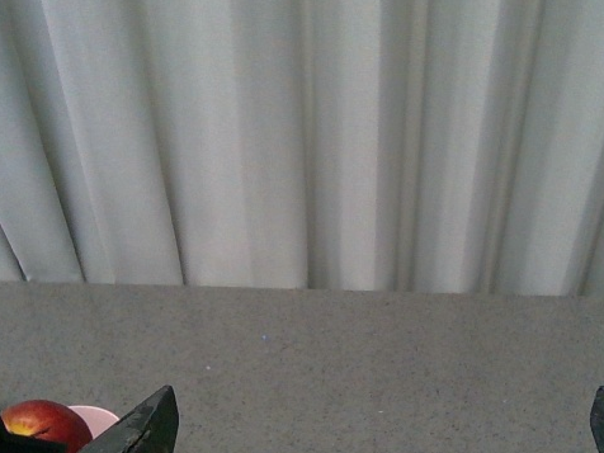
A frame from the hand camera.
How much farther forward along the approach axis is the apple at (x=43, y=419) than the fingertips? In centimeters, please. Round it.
About 18 centimeters
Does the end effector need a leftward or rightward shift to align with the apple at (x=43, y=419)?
Left
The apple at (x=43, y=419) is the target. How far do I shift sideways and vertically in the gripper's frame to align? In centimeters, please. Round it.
Left 21 centimeters; down 18 centimeters
